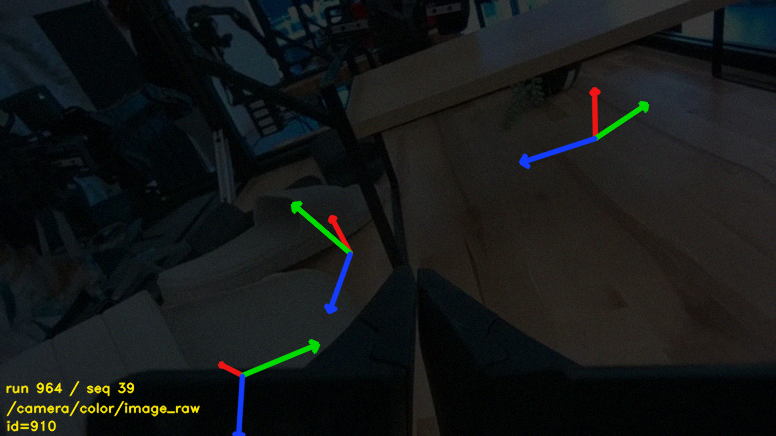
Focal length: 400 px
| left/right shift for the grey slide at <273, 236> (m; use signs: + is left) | 0.13 |
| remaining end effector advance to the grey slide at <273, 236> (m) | 0.28 |
